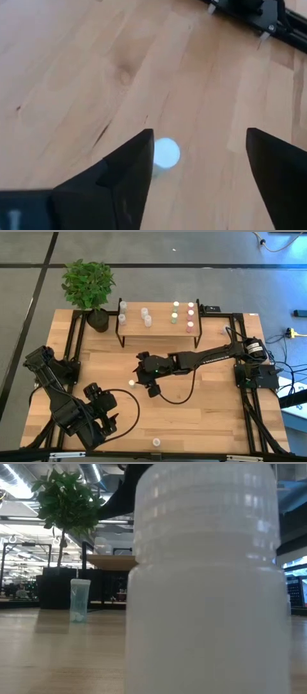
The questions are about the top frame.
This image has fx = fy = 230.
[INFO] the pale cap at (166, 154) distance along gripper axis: 0.080 meters
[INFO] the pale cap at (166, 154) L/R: left
